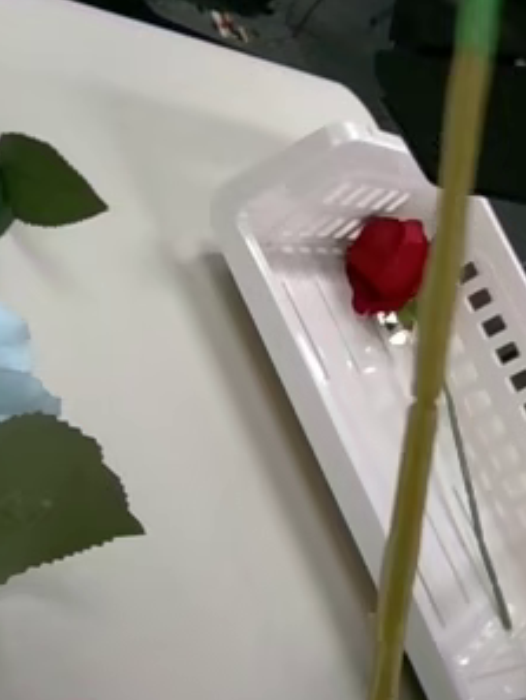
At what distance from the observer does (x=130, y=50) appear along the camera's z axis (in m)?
0.650

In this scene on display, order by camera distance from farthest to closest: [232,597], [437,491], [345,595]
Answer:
1. [437,491]
2. [345,595]
3. [232,597]

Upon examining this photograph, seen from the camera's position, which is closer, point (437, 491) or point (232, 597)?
point (232, 597)

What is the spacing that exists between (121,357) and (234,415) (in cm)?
8.5

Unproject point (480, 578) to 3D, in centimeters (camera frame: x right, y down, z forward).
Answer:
(15.7, 16.5, 66.4)

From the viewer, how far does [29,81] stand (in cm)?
54.2

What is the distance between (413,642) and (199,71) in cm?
44.8

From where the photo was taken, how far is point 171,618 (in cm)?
43.5

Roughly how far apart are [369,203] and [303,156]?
4.84 inches

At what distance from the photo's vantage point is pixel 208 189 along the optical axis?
0.645m

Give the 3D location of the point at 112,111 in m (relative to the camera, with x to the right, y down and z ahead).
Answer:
(-0.095, -0.152, 0.593)

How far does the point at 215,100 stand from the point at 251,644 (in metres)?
0.423

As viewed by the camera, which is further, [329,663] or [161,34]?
[161,34]

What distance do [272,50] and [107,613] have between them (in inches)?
88.65

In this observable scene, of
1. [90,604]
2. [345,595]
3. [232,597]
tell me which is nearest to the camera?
[90,604]

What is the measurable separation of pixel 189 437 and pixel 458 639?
0.783ft

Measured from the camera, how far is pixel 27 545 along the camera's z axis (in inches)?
13.87

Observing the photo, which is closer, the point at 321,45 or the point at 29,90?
the point at 29,90

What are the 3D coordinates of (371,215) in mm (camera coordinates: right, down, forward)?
(84, -104, 703)

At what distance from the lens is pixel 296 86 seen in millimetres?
865

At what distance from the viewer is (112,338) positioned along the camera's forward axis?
49.3cm

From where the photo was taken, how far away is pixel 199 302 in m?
0.570

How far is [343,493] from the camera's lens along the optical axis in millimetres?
546
